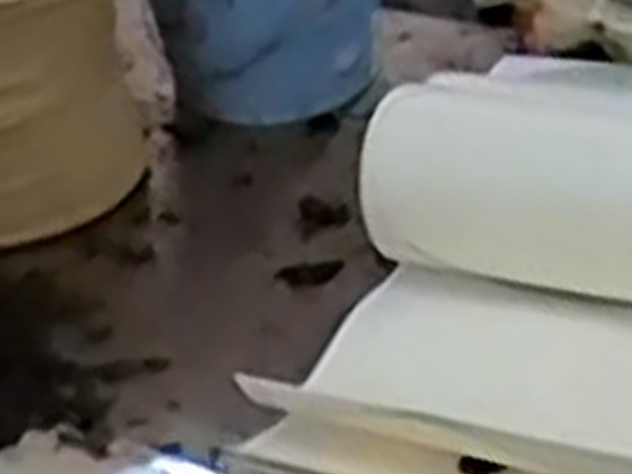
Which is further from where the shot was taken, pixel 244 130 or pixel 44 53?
pixel 244 130

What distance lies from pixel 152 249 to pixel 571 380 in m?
0.226

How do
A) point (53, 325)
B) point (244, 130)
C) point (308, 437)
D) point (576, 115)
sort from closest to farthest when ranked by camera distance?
point (308, 437), point (576, 115), point (53, 325), point (244, 130)

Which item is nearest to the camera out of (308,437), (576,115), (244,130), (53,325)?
(308,437)

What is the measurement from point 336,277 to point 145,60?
245mm

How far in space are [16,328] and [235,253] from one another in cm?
11.3

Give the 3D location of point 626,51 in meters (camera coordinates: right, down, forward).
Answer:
(0.165, -0.098, 0.851)

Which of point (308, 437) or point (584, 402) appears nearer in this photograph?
point (308, 437)

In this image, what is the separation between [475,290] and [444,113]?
3.17 inches

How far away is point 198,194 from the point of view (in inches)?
33.72

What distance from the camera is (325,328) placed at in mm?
749

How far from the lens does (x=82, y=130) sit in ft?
2.628

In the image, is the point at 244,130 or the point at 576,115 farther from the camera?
the point at 244,130

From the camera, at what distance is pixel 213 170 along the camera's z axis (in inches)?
34.34

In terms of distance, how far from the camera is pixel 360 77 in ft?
3.032

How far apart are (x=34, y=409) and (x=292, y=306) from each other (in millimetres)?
131

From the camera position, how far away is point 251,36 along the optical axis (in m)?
0.874

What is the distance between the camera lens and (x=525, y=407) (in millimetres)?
728

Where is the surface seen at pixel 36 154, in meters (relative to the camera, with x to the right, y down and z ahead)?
(-0.137, -0.040, 0.799)

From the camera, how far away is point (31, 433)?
27.45 inches

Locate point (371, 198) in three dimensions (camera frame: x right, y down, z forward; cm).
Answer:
(2.5, -1.7, 71.7)

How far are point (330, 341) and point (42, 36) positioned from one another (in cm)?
19.4

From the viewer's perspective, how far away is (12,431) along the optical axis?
0.701 metres
